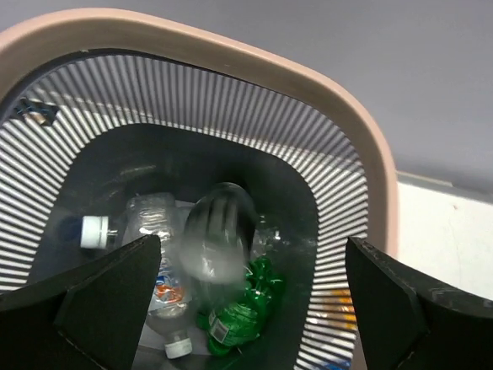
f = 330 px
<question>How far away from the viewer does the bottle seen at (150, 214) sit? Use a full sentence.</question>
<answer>The distance from the camera to the bottle seen at (150, 214) is 36.4 cm.</answer>
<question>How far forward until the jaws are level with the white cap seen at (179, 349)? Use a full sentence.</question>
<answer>Along the gripper's pointing direction, the white cap seen at (179, 349) lies ahead of the fingertips by 2.5 cm.</answer>
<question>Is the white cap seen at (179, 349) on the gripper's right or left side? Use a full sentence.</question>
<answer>To line up with the white cap seen at (179, 349), the gripper must shift left.</answer>
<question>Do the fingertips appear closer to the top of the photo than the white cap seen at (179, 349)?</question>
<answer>Yes.</answer>
